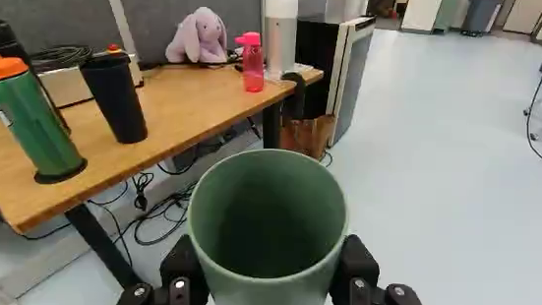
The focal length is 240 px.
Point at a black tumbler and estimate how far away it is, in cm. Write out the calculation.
Location: (114, 98)
Edge pixels: (98, 106), (135, 89)
Span in pixels = √((135 − 98)² + (106 − 89)²) = 41 px
True span ≈ 8.2 cm
Distance from the camera = focal length × true span / span in pixels = 240 × 8.2 / 41 = 48.0 cm
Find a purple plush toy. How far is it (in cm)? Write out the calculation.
Location: (198, 36)
Edge pixels: (174, 35), (227, 36)
Span in pixels = √((227 − 174)² + (36 − 35)²) = 53 px
True span ≈ 21.5 cm
Distance from the camera = focal length × true span / span in pixels = 240 × 21.5 / 53 = 97.4 cm
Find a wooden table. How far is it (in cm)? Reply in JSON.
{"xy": [184, 102], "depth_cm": 72.6}
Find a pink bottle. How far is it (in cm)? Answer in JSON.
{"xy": [252, 65], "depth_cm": 75.0}
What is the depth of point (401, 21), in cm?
626.0
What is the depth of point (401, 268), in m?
1.028
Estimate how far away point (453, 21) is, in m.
5.963
